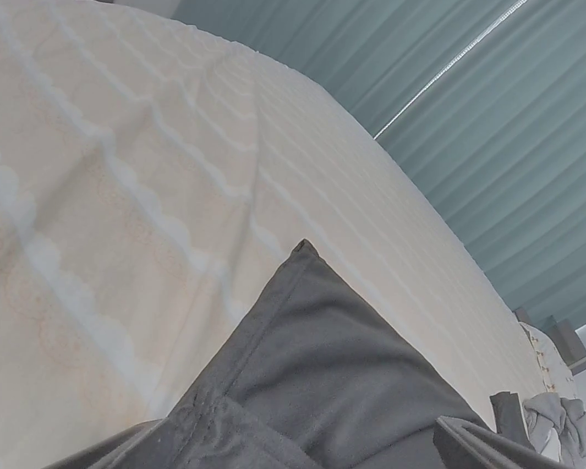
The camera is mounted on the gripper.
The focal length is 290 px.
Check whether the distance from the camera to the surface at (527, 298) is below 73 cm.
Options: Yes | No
No
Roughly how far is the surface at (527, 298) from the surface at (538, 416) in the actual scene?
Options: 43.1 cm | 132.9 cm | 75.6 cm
132.9 cm
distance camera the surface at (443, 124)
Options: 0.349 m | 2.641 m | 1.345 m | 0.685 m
1.345 m
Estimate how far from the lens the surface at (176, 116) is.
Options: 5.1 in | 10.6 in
10.6 in
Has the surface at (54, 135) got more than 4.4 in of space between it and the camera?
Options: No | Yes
Yes
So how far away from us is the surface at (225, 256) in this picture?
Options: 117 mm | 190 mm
190 mm
